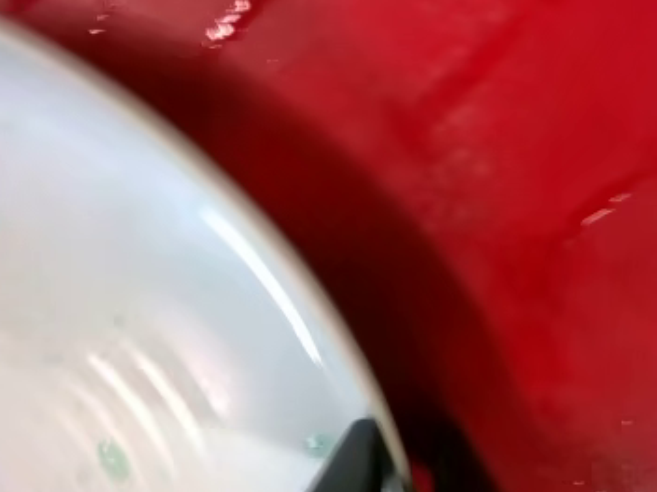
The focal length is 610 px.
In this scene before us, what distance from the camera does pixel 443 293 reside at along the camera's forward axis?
0.088m

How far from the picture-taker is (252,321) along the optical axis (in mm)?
99

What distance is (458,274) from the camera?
3.41 inches

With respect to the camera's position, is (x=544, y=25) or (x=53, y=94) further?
(x=53, y=94)

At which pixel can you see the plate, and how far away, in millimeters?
(40, 321), 114 millimeters

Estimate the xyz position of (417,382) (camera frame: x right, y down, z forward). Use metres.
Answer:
(0.014, 0.021, 0.093)

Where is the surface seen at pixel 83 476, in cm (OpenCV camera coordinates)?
(-4.5, 4.3, 12.1)

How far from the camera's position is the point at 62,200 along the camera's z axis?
0.104m

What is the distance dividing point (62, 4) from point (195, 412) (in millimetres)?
69

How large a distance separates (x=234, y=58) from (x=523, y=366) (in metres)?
0.061

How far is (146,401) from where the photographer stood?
0.113m

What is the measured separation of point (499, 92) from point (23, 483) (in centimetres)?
11.4

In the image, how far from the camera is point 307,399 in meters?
0.100

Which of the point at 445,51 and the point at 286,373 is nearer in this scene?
the point at 445,51

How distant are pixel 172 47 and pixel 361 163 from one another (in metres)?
0.032

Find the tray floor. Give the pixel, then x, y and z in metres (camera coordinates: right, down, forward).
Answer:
[618,172], at (0.039, -0.010, 0.076)

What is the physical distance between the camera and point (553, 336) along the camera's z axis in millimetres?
85

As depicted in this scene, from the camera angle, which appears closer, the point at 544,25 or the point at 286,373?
the point at 544,25

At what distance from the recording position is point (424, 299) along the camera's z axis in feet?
0.293
